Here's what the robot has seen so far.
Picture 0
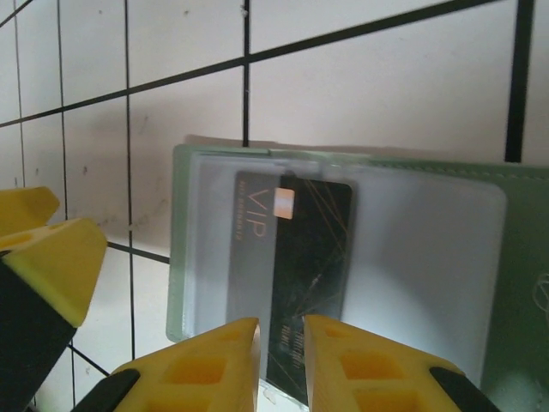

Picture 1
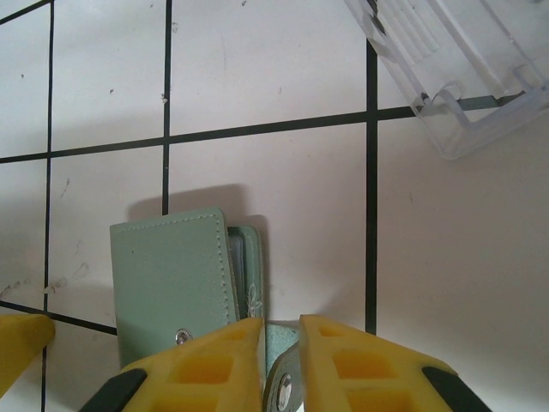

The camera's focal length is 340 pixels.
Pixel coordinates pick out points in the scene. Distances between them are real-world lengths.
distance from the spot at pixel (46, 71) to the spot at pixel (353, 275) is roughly 0.228 meters
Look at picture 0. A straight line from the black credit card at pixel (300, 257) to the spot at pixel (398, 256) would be 0.036 meters long.
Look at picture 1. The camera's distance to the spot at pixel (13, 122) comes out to 0.233 meters.
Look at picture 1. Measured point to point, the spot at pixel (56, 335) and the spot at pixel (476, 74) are 0.252 meters apart.
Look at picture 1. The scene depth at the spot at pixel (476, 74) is 0.108 meters.
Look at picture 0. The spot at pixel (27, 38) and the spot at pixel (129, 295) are 0.263 meters apart.
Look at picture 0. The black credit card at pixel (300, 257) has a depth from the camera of 0.127 meters.
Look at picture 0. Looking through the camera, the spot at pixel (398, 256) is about 0.108 meters away.
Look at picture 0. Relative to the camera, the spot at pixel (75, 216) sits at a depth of 0.267 meters.
